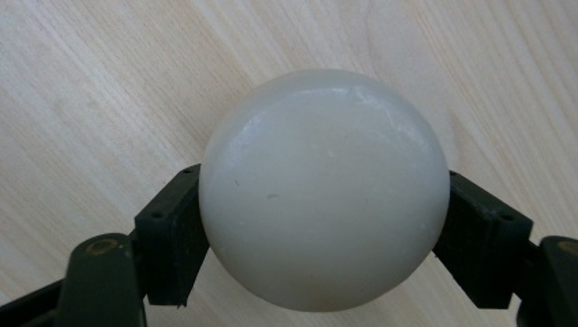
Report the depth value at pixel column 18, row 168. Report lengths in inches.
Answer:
4.8 in.
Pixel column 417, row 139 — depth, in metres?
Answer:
0.072 m.
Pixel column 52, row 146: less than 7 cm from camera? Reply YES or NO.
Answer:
NO.
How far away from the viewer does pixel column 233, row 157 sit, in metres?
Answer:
0.071 m.
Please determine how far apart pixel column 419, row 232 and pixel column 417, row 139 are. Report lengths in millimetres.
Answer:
25 mm.
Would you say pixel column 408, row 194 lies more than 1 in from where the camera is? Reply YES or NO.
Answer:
YES.
